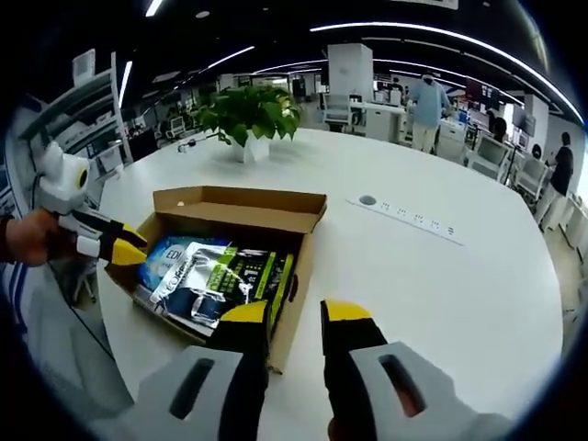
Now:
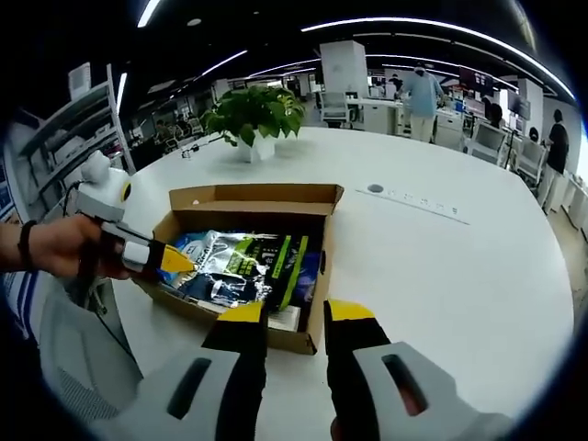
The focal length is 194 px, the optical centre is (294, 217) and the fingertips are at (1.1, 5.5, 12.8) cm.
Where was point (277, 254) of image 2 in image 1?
[261, 272]
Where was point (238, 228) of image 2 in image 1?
[221, 235]
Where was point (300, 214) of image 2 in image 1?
[280, 229]
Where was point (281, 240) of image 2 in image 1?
[266, 256]
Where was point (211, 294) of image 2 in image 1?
[192, 312]
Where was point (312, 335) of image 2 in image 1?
[274, 363]
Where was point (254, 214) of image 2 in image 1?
[233, 224]
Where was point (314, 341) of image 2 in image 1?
[278, 366]
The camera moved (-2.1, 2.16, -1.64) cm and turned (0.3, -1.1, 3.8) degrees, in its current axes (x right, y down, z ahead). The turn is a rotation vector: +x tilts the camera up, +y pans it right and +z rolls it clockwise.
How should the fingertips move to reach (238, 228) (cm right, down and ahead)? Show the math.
Same point in image 1: (221, 235)
Lens distortion: too large to triangulate
Estimated depth ≈ 29.8 cm
Right of the camera ≈ -9.0 cm
Down from the camera ≈ 1.8 cm
From the fingertips = (right, down, depth) − fingertips = (-9.0, 1.8, 29.8) − (1.1, 5.5, 12.8) = (-10.1, -3.7, 17.0) cm
Between the fingers? no
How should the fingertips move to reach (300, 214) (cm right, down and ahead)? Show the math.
Same point in image 1: (280, 229)
Lens distortion: small
Without the rotation = (280, 229) rotated by (-0.3, 1.1, -3.8) degrees = (285, 231)
Parallax in y = 231 − 214 = 17 px
Pixels from centre = 231 − 217 = 14 px
Depth = (focal length × move down − pixels from centre × move ahead) / parallax = (194 × 2.16 − 14 × (-1.64)) / 17 = (419.04 − (-22.96)) / 17 = 442 / 17 = 26.0 cm
Right of the camera = (x − centre x) × depth / focal length = (300 − 294) × 26.0 / 194 = 0.8 cm
Down from the camera = (y − centre y) × depth / focal length = (214 − 217) × 26.0 / 194 = -0.4 cm
From the fingertips = (right, down, depth) − fingertips = (0.8, -0.4, 26.0) − (1.1, 5.5, 12.8) = (-0.3, -5.9, 13.2) cm
Between the fingers? no
